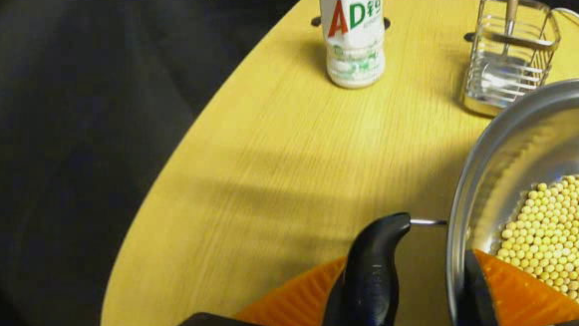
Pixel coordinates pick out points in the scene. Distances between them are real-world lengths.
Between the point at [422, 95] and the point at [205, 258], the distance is 265 millimetres.
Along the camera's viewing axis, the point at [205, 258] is 230 millimetres out.
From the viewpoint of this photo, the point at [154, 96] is 628 millimetres away.
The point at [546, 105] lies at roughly 147 millimetres from the camera.
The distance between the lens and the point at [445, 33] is 366 millimetres.
